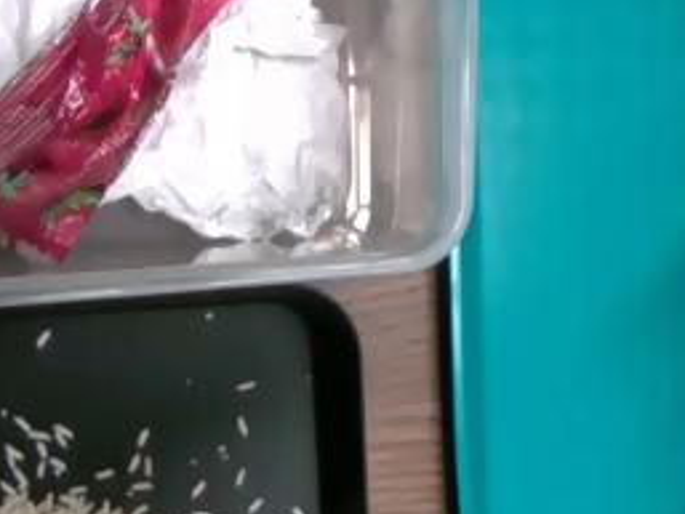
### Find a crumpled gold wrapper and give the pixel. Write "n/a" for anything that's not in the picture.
n/a

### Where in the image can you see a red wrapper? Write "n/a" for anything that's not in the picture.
105,73

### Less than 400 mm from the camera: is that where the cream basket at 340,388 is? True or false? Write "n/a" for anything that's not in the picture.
n/a

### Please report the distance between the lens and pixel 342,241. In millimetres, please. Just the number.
318

